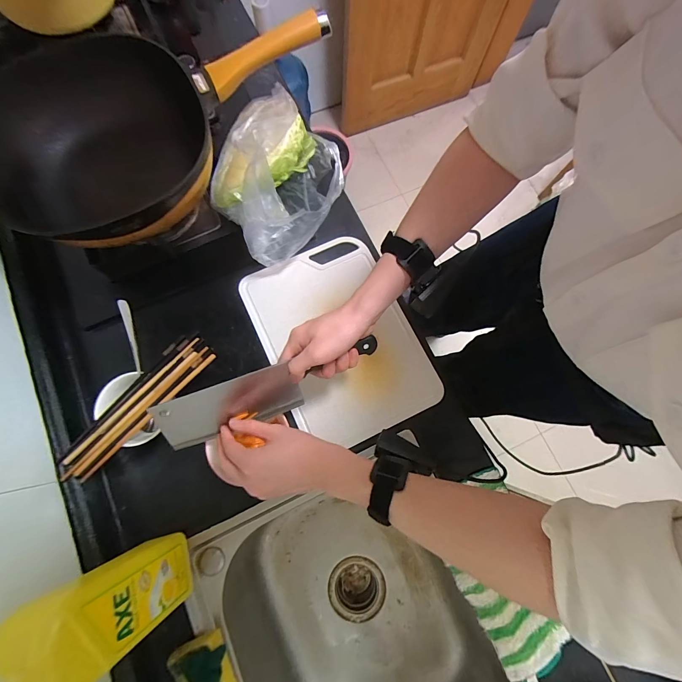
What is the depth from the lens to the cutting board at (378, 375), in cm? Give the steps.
Opposite edges: (295, 256), (382, 430)
True span across the view: about 32.8 cm
Span in pixels = sqrt((382 - 295)^2 + (430 - 256)^2) = 195 px
Focal length: about 330 px
Depth = focal length * true span / span in pixels = 330 * 32.8 / 195 = 55.5 cm
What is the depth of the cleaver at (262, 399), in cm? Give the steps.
Opposite edges: (154, 424), (375, 349)
True span across the view: about 30.0 cm
Span in pixels = sqrt((375 - 154)^2 + (424 - 349)^2) = 233 px
Depth = focal length * true span / span in pixels = 330 * 30.0 / 233 = 42.5 cm
